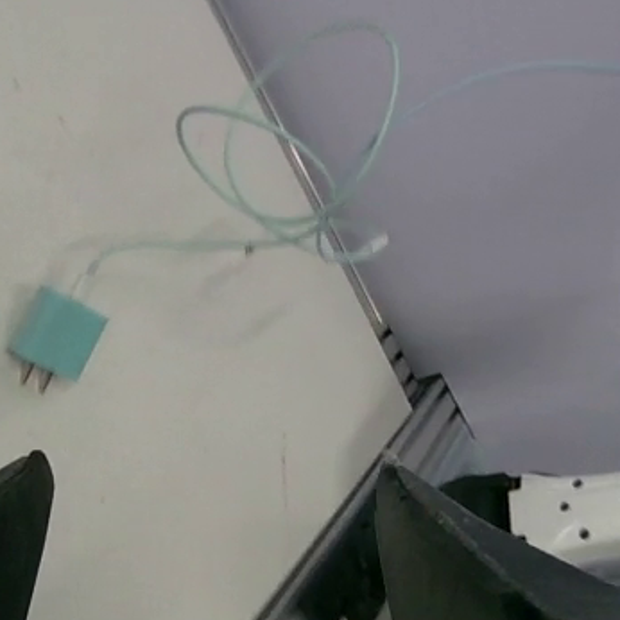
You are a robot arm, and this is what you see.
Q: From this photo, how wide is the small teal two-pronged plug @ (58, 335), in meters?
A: 0.050
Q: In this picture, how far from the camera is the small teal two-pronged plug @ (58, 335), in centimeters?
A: 42.1
